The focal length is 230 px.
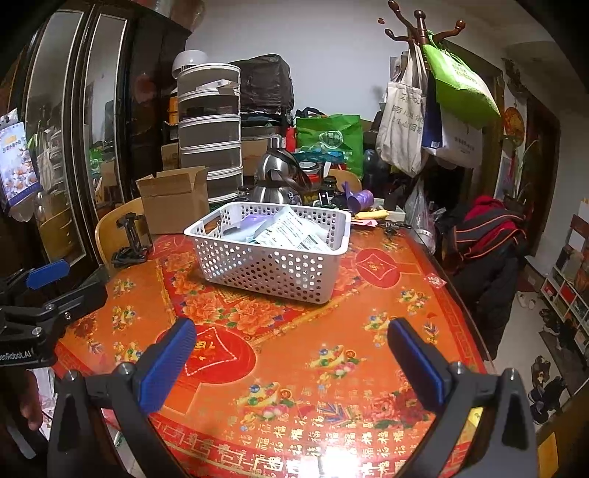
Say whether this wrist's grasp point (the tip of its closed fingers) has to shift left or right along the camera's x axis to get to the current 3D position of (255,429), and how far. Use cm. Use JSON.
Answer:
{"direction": "left", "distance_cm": 4.5}

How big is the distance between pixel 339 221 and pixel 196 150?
542mm

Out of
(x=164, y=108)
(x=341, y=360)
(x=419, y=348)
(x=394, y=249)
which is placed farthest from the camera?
(x=164, y=108)

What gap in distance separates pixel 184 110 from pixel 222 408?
2.944 feet

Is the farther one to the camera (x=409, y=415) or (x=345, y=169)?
(x=345, y=169)

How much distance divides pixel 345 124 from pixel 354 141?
11.4cm

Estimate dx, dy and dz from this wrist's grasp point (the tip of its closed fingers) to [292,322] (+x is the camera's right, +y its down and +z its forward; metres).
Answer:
(0.001, 0.084, 0.249)

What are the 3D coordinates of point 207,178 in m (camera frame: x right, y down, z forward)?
(-0.290, -0.254, 0.713)

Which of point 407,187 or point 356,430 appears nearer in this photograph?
point 356,430

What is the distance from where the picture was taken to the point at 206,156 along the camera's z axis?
2.271 ft

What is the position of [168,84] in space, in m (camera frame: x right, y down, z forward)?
(-0.798, -1.095, 0.995)

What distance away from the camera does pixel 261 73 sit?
92.4 centimetres

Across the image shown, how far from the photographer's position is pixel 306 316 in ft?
1.276

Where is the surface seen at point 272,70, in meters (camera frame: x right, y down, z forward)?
(-0.104, -0.977, 0.913)

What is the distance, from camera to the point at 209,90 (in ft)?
1.877

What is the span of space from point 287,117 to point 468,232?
106.4cm

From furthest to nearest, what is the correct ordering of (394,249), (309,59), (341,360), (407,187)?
(309,59) → (407,187) → (394,249) → (341,360)

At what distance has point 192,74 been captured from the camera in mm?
532

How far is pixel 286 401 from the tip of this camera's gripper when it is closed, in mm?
199

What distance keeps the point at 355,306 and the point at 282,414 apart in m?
0.241

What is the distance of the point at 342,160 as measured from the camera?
3.739 feet

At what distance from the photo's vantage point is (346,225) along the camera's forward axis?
0.424m

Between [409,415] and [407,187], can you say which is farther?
[407,187]

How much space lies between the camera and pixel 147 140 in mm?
1037

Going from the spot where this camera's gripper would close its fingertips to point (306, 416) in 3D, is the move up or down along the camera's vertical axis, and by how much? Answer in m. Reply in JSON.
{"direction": "down", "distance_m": 0.170}

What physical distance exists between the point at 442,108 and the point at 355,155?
2.020 feet

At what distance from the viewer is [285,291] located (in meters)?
0.404
